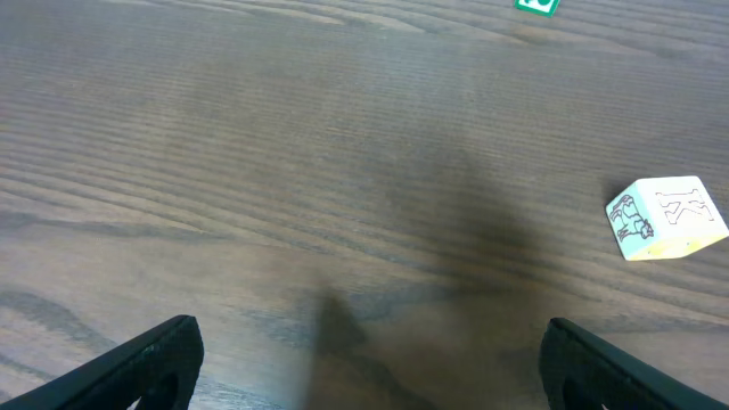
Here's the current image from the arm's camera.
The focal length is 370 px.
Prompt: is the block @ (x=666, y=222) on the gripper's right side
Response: yep

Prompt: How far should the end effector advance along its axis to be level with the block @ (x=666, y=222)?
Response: About 7.2 cm.

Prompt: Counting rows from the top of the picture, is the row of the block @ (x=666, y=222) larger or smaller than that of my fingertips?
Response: Smaller.

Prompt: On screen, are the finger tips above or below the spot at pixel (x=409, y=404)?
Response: Above.

